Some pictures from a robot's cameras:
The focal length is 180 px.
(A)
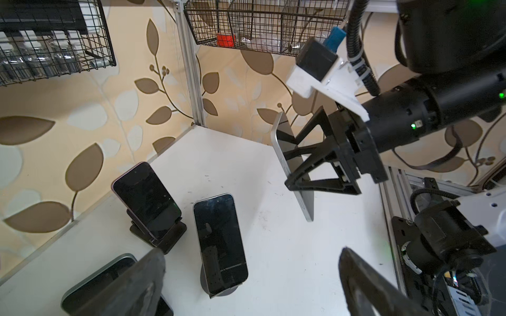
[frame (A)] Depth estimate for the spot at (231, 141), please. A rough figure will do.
Depth: 0.68 meters.
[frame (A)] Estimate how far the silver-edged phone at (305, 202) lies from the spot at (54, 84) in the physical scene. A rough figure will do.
I'd say 0.52 meters.
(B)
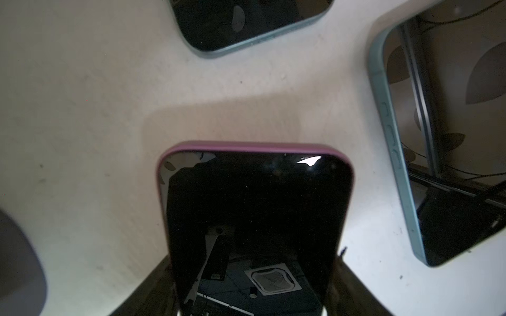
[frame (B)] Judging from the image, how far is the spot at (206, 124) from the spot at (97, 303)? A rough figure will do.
Somewhere around 0.11 meters.
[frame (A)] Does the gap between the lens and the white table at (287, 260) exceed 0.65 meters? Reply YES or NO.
NO.
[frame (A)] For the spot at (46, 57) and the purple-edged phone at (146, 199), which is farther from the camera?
The purple-edged phone at (146, 199) lies farther out.
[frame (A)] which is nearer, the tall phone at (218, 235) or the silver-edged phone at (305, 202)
That would be the silver-edged phone.
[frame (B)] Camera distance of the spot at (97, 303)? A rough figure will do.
I'd say 0.10 meters.
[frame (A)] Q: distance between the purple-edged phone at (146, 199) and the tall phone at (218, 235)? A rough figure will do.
The distance is about 0.16 meters.
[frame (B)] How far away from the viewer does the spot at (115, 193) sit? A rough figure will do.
Roughly 0.09 meters from the viewpoint.
